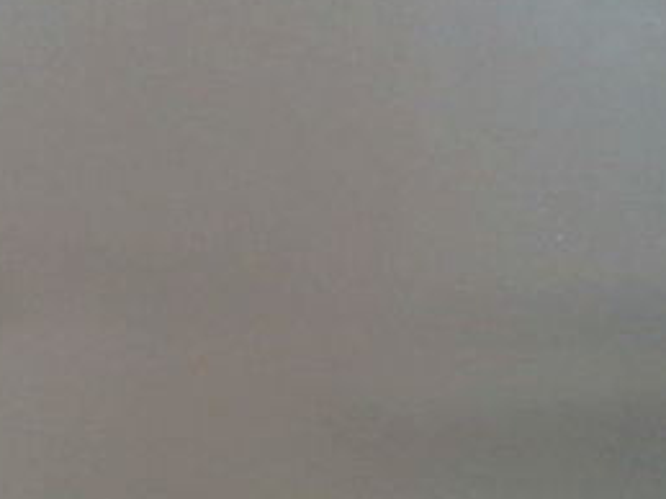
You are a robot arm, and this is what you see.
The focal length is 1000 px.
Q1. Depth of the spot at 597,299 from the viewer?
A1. 62.6 centimeters

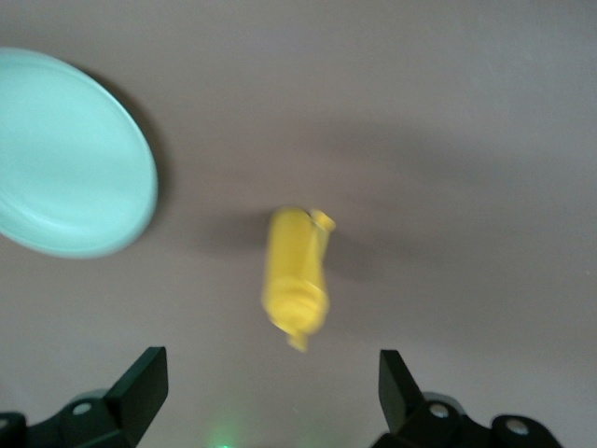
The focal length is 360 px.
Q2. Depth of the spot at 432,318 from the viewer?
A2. 47.8 centimeters

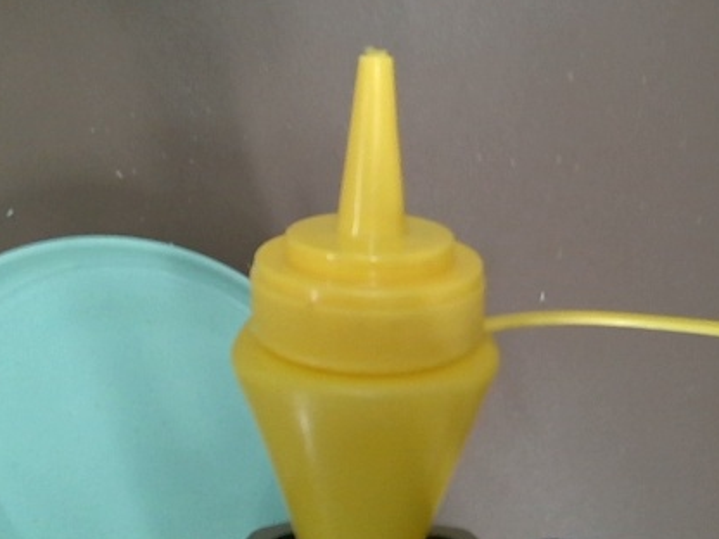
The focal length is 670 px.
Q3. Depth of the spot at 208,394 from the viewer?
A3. 29.7 centimeters

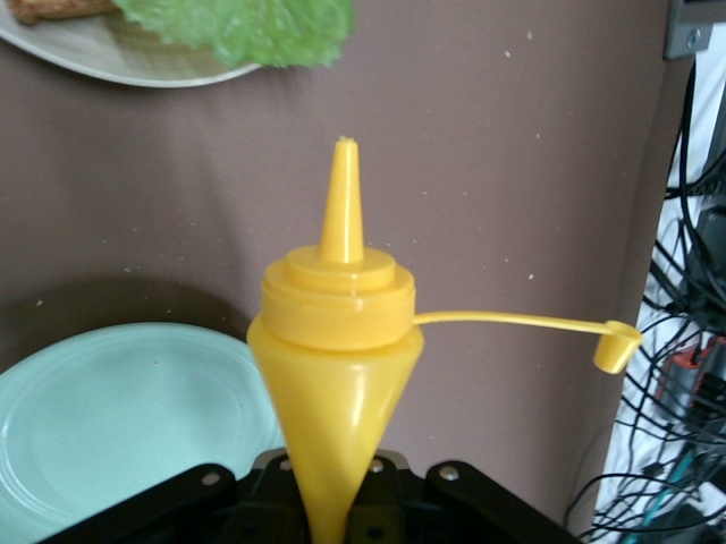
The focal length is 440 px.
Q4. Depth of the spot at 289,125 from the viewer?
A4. 25.2 centimeters

